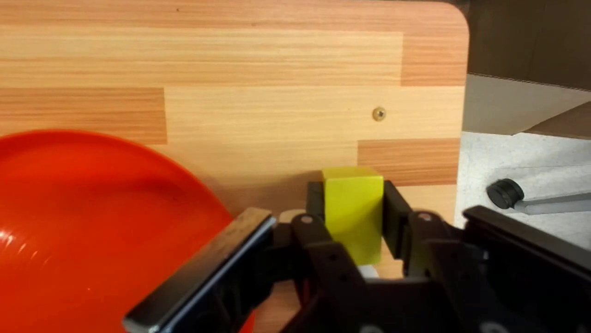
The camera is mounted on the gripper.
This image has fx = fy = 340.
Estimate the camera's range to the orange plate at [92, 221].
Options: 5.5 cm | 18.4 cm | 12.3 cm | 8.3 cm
18.4 cm
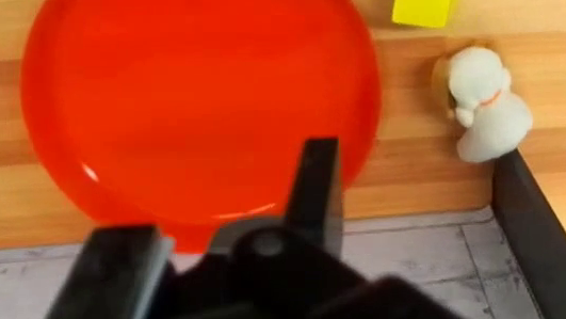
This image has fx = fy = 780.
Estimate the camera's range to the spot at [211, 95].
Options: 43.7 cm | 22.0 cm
43.7 cm
